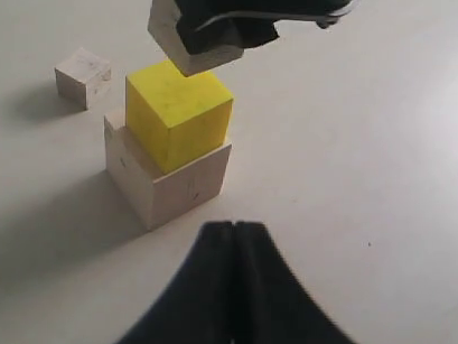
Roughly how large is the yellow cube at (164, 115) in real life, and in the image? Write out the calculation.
Actual span ~ 8.6 cm
Edges: (132, 133), (222, 85)
Span in the image = sqrt((222 - 132)**2 + (133 - 85)**2) = 102 px
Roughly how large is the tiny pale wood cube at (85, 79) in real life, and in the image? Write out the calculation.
Actual span ~ 5.5 cm
Edges: (58, 64), (106, 90)
Span in the image = sqrt((106 - 58)**2 + (90 - 64)**2) = 55 px
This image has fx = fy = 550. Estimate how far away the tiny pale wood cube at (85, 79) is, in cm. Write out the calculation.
Distance = focal length * actual span / span in the image = 550 * 5.5 / 55 = 55.0 cm
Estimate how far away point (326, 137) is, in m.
0.590
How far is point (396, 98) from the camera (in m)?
0.645
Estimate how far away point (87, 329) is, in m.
0.426
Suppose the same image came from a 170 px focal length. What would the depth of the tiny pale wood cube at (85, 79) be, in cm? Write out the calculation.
Distance = focal length * actual span / span in the image = 170 * 5.5 / 55 = 17.0 cm
